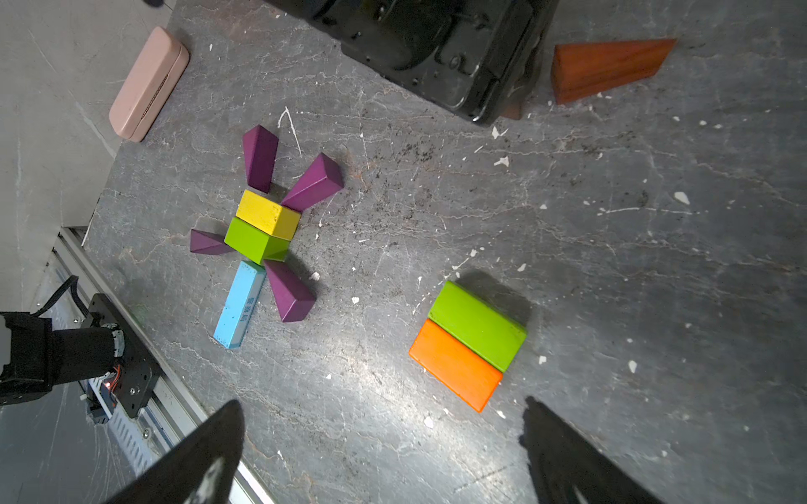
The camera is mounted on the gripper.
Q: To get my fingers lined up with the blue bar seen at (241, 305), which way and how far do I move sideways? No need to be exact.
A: Just about 16 centimetres left.
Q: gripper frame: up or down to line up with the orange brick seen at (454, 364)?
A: It's down.
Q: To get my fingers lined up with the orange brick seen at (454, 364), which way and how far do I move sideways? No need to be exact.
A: Just about 4 centimetres right.
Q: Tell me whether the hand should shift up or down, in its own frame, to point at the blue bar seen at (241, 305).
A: Move down.
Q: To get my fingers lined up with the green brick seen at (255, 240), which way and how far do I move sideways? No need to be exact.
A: Just about 14 centimetres left.
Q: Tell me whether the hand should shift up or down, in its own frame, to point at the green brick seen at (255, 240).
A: Shift down.
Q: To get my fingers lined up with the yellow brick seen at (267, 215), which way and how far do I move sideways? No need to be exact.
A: Just about 12 centimetres left.
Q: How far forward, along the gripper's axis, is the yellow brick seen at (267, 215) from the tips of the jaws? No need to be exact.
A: About 20 centimetres along the axis.
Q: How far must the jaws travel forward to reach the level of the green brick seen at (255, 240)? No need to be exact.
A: Estimated 19 centimetres.
